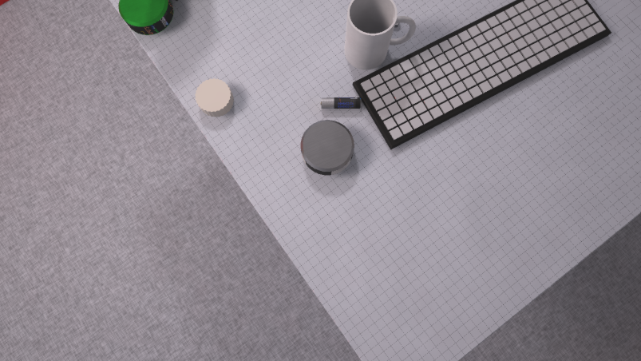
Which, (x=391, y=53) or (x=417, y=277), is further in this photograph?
(x=391, y=53)

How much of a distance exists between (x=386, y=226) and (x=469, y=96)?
25.5 cm

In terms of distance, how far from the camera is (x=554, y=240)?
66.5 cm

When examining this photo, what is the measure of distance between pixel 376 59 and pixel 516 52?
0.240 m

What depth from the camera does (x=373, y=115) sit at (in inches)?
27.41

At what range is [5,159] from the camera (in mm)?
1482

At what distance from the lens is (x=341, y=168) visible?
2.191ft

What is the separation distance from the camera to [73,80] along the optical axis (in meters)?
1.540

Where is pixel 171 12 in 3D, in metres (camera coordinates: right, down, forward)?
(-0.261, -0.294, 0.740)

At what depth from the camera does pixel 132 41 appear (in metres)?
1.569

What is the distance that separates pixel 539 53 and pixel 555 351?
3.406 ft

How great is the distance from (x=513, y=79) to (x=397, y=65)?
19.5 centimetres

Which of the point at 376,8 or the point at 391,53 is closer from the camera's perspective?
the point at 376,8

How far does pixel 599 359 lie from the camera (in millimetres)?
1324

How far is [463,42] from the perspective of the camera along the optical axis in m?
0.721

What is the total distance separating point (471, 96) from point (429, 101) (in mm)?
72

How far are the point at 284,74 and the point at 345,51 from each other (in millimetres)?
111

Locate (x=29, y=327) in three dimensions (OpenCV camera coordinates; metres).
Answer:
(-0.932, 0.473, 1.366)

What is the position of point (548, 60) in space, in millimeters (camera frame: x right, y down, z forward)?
(383, -202, 712)

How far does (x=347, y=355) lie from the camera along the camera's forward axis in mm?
1337
